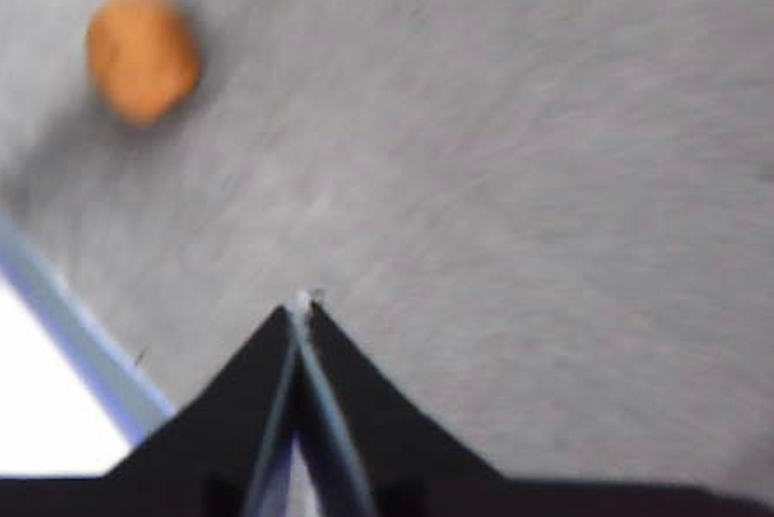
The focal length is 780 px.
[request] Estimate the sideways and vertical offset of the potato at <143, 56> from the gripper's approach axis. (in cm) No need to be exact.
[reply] left 9 cm, then down 3 cm
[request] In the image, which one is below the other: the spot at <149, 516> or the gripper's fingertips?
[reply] the spot at <149, 516>
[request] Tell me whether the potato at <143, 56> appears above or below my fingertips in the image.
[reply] above
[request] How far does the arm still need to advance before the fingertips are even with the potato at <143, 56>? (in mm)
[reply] 336 mm
